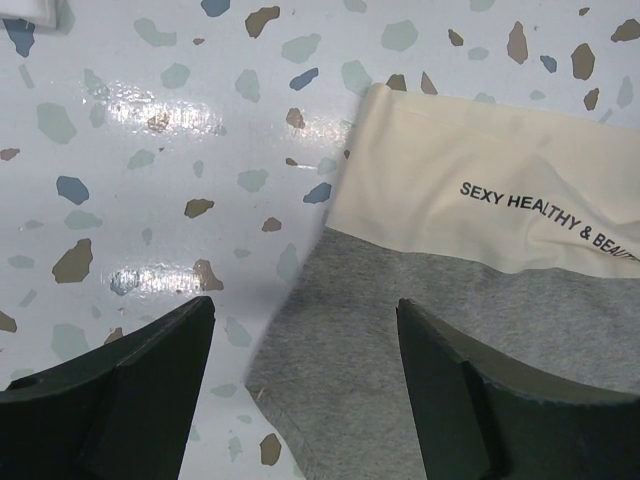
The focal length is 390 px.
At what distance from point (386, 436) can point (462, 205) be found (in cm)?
14.3

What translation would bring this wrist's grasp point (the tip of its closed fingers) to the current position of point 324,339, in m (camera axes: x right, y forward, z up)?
(0.007, 0.069, -0.029)

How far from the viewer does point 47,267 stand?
0.192m

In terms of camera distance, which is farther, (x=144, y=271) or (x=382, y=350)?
(x=382, y=350)

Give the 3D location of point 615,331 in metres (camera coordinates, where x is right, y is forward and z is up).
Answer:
(0.182, 0.242, -0.055)

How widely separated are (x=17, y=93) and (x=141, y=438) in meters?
0.176

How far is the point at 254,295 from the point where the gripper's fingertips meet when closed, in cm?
6.7

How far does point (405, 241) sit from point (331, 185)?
0.051 metres

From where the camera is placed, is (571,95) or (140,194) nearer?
(140,194)

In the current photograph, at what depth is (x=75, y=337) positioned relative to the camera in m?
0.198

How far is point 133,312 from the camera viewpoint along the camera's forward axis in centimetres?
20.1

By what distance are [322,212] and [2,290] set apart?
164 millimetres

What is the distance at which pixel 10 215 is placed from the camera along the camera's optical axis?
18.6 centimetres

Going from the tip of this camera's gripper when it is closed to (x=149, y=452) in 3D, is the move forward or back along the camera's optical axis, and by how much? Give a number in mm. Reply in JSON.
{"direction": "back", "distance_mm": 54}

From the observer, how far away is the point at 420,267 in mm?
218

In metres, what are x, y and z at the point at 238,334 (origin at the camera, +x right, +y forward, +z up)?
(-0.047, 0.210, -0.049)

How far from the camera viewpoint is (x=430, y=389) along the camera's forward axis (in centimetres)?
10.7

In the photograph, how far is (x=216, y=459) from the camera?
0.721ft

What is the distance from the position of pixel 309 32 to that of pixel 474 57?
0.088m

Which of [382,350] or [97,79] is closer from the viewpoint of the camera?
[97,79]

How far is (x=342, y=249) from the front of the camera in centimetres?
21.1

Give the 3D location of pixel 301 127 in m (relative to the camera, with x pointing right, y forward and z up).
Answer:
(-0.013, 0.198, 0.059)

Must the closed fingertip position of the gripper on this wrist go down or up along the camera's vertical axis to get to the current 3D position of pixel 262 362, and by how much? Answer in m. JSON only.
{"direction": "down", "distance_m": 0.041}

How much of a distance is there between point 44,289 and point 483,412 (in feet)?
0.685

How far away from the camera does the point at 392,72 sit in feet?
0.657
